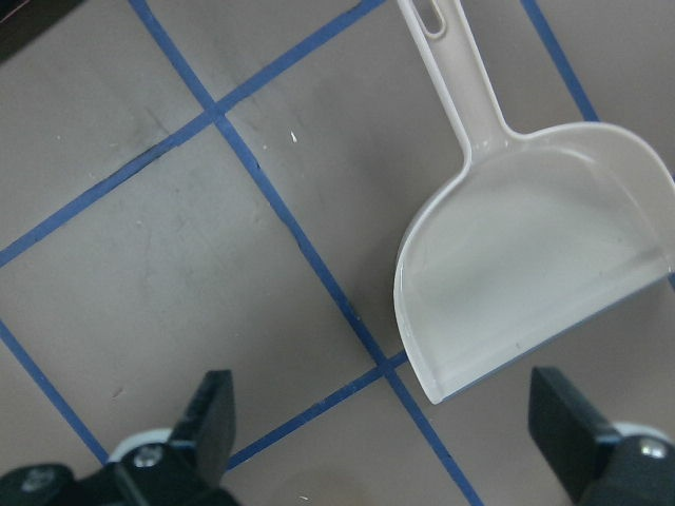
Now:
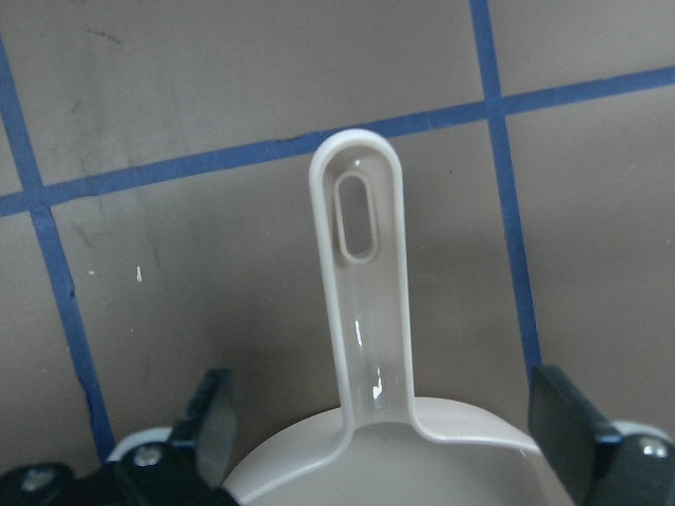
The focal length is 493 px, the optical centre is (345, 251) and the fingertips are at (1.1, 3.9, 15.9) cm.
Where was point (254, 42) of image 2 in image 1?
out of view
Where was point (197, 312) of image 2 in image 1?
[338, 148]
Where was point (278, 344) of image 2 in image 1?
[398, 150]
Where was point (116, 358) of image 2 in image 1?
[300, 198]
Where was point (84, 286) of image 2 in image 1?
[263, 157]
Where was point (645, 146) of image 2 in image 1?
out of view
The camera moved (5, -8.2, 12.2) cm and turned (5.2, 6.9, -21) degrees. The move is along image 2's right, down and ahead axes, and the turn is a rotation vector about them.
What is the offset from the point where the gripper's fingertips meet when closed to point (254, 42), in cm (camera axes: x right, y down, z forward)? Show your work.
In image 1: out of view, so can't triangulate
Depth by eye: about 24.6 cm
Right of the camera = (x - centre x) * depth / focal length = (254 - 345) * 24.6 / 493 = -4.5 cm
Down from the camera = (y - centre y) * depth / focal length = (42 - 251) * 24.6 / 493 = -10.4 cm
From the fingertips = (right, down, depth) - fingertips = (-4.5, -10.4, 24.6) - (1.1, 3.9, 15.9) = (-5.6, -14.3, 8.7) cm
If I closed now, would that point be between the fingertips? no
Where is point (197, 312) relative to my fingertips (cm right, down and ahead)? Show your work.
In image 1: (338, 148)
Lens distortion: small
Without the rotation = (338, 148) rotated by (-5.2, -6.9, 21) degrees = (309, 186)
Shift in y = 186 - 312 = -126 px
Pixels from centre = 186 - 251 = -65 px
Depth = (focal length * move down - pixels from centre * move ahead) / shift = (493 * (-8.2) - (-65) * 12.2) / (-126) = (-4042.6 - (-793)) / (-126) = -3249.6 / (-126) = 25.8 cm
Right of the camera = (x - centre x) * depth / focal length = (197 - 345) * 25.8 / 493 = -7.7 cm
Down from the camera = (y - centre y) * depth / focal length = (312 - 251) * 25.8 / 493 = 3.2 cm
From the fingertips = (right, down, depth) - fingertips = (-7.7, 3.2, 25.8) - (1.1, 3.9, 15.9) = (-8.8, -0.7, 9.9) cm
If I closed now, would that point be between the fingertips? no
